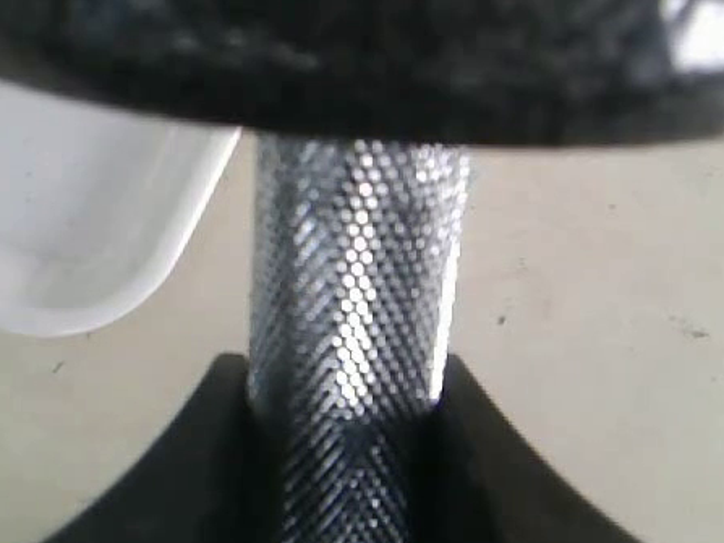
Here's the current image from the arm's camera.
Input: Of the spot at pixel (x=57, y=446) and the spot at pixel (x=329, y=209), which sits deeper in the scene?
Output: The spot at pixel (x=57, y=446).
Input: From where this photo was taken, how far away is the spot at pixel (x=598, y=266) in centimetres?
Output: 20.4 cm.
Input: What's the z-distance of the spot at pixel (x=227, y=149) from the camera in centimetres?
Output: 19.5 cm.
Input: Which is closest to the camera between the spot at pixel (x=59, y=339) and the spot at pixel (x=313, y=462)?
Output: The spot at pixel (x=313, y=462).
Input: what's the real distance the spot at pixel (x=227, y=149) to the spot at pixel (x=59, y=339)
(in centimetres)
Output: 6.1 cm.
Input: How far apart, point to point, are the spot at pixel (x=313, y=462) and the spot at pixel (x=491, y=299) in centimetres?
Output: 11.4 cm.
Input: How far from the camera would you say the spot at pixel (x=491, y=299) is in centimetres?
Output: 20.2 cm.
